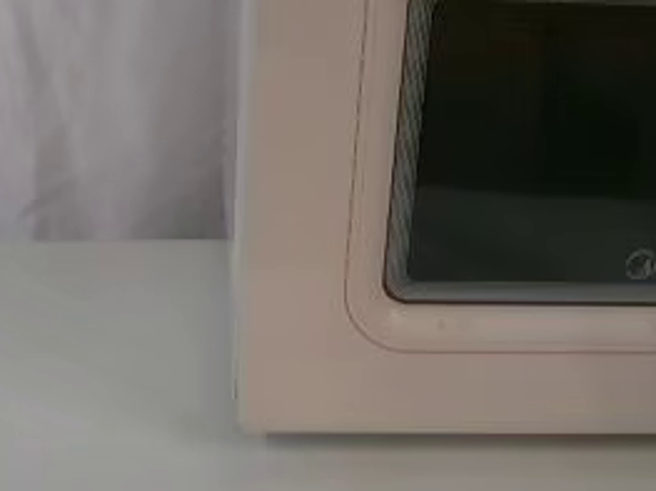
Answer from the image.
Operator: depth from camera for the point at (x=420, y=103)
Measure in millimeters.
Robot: Around 354 millimeters.
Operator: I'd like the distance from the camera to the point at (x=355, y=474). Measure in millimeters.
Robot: It's about 398 millimeters away.
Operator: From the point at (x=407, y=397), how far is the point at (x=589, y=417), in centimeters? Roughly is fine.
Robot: roughly 8 centimeters
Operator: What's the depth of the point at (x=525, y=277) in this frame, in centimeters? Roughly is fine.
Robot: About 39 centimeters.
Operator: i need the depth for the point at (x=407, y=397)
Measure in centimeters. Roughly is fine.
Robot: The depth is 40 centimeters.
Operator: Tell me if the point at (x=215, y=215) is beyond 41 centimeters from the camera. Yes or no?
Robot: Yes.
